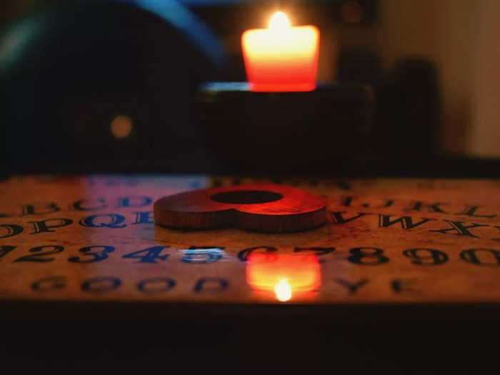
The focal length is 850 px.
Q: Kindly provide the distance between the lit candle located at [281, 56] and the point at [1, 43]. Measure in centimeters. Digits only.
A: 24
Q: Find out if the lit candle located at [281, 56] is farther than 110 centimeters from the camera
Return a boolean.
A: False
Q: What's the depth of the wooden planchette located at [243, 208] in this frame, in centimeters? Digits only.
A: 39
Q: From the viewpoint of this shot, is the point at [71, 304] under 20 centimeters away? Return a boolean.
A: False
